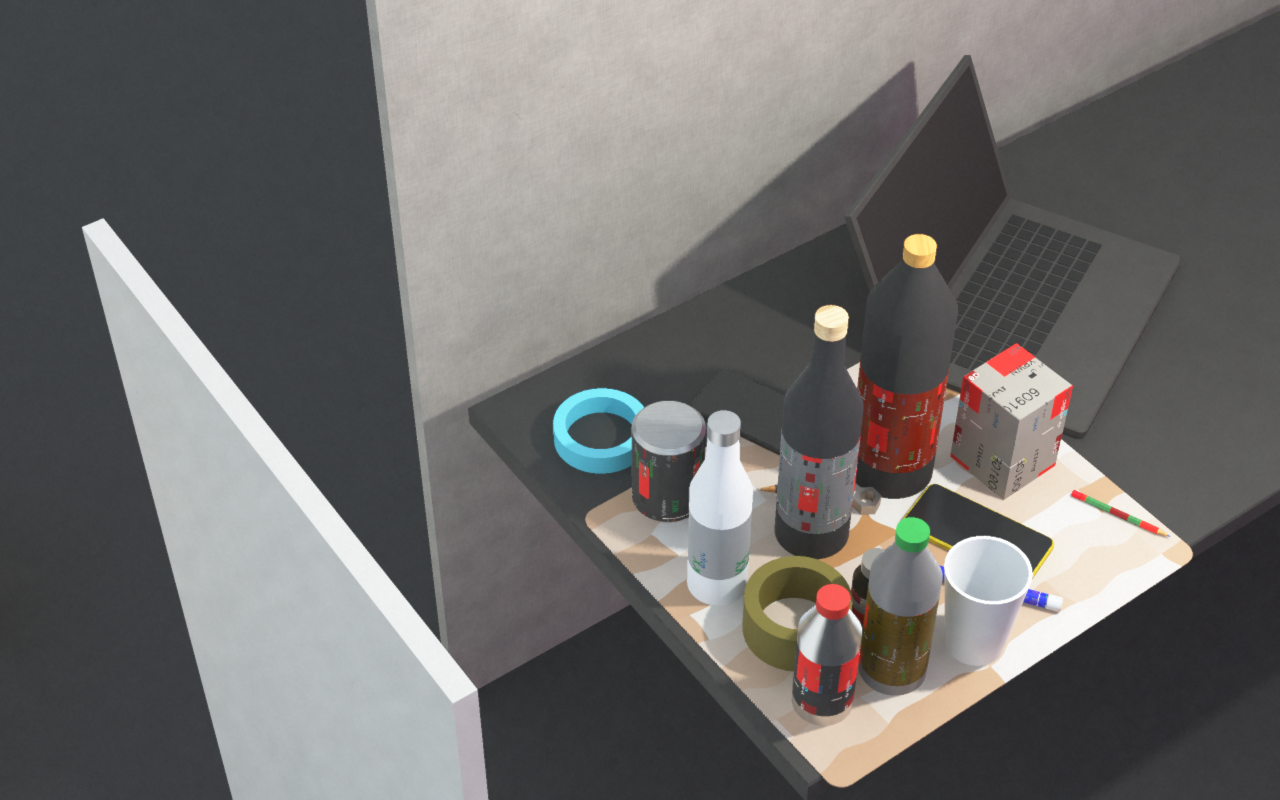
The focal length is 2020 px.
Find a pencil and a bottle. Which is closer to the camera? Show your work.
Pencil: pixel (1118, 513), depth: about 206.1 cm
Bottle: pixel (826, 658), depth: about 181.4 cm
Comparison: 181.4 < 206.1
Closer: bottle
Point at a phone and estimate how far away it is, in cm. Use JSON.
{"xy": [974, 520], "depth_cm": 205.3}
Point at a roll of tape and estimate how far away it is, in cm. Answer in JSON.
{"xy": [775, 588], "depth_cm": 197.5}
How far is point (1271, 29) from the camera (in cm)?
265.5
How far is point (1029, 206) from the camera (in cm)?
238.7
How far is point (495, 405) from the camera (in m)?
2.179
